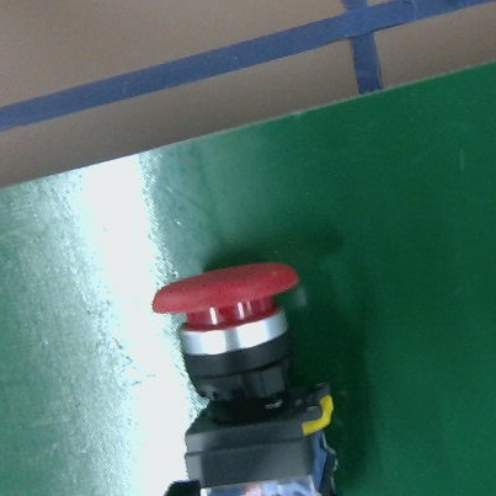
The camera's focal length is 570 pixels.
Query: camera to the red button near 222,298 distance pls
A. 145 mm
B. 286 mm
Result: A
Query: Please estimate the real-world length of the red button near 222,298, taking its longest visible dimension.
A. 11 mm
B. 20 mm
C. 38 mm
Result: C
